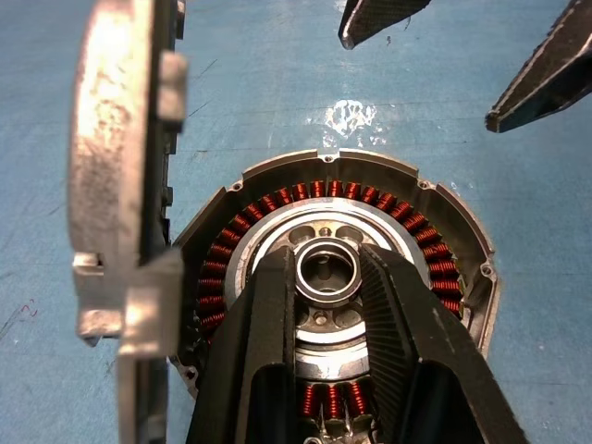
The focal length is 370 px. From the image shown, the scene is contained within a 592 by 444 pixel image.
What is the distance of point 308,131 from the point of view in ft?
0.630

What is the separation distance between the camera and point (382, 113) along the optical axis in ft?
0.633

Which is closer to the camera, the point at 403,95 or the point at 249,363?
the point at 249,363

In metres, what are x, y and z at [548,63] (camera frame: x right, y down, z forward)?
(0.053, -0.034, 0.075)

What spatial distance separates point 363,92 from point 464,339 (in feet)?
0.569

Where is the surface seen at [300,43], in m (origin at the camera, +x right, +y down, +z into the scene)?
(0.004, -0.128, 0.255)

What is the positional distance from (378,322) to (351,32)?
3.01 inches

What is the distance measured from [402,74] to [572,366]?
0.170 metres

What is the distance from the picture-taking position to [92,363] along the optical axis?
127mm

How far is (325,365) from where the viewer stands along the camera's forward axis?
3.52 inches

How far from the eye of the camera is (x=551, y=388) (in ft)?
0.342

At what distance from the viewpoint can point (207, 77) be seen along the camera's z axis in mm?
243

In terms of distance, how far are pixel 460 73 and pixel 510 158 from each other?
7.3 centimetres

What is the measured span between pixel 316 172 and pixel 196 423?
87 mm

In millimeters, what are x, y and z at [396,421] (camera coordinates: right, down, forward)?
(18, 35, 65)

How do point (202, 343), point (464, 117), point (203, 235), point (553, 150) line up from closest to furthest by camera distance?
point (202, 343) < point (203, 235) < point (553, 150) < point (464, 117)

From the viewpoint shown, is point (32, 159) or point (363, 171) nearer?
point (363, 171)

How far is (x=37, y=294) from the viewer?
0.149 metres

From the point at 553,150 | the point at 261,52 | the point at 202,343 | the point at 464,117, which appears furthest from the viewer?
the point at 261,52

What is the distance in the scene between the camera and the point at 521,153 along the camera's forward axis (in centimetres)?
16.3

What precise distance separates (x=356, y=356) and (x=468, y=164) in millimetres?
113

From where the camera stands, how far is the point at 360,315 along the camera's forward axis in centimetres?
9.9

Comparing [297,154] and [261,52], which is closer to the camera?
[297,154]
